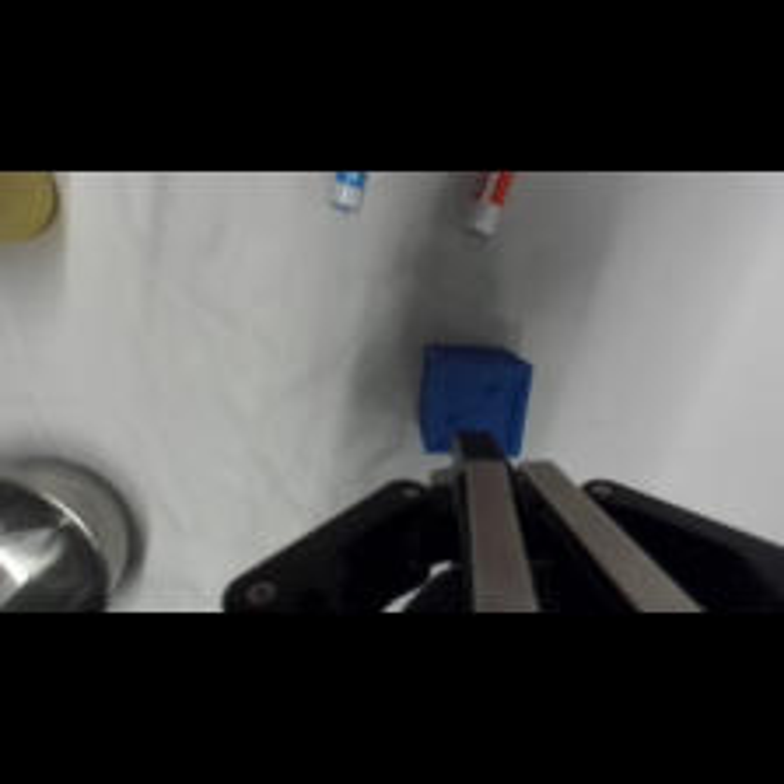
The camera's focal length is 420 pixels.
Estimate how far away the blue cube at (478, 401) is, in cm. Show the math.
Real span: about 5.9 cm
Opposite edges: (422, 398), (527, 404)
Span in pixels = sqrt((527 - 422)^2 + (404 - 398)^2) = 105 px
Depth = focal length * real span / span in pixels = 420 * 5.9 / 105 = 23.6 cm
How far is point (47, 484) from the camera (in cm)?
25.7
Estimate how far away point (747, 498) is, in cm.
31.6
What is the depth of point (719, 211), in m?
0.26
